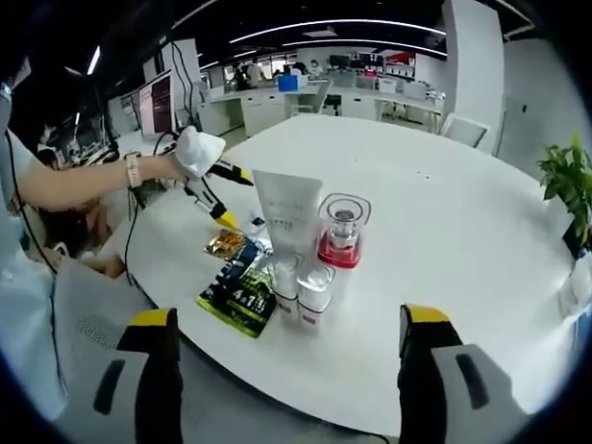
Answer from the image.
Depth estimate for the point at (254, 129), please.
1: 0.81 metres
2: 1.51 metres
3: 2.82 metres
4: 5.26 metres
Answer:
3: 2.82 metres
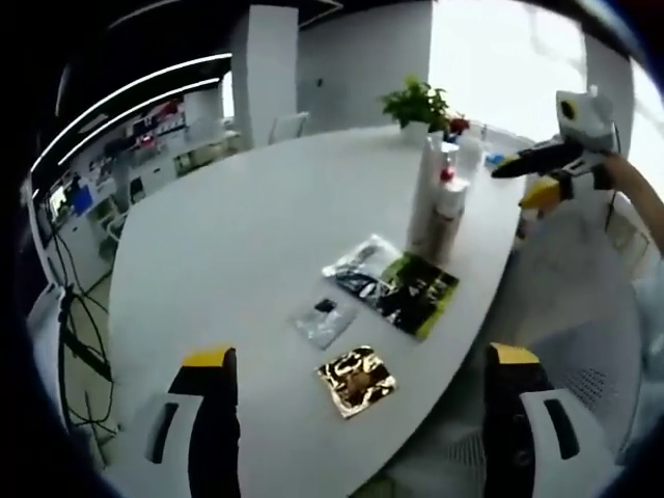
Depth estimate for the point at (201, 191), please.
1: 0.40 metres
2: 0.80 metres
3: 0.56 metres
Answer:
3: 0.56 metres
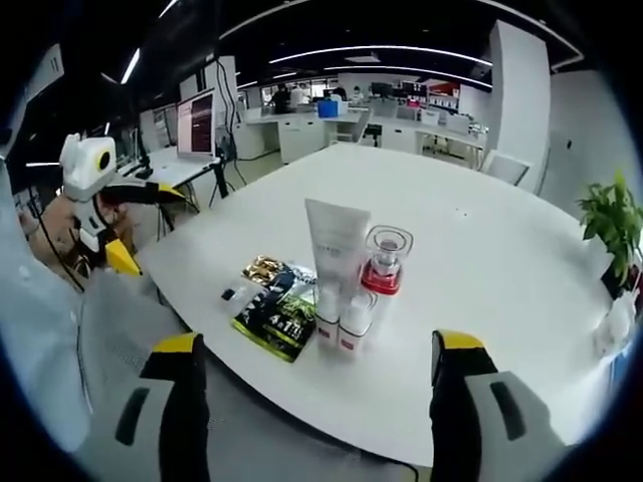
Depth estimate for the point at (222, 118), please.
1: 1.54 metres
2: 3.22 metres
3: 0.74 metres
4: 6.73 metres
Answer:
2: 3.22 metres
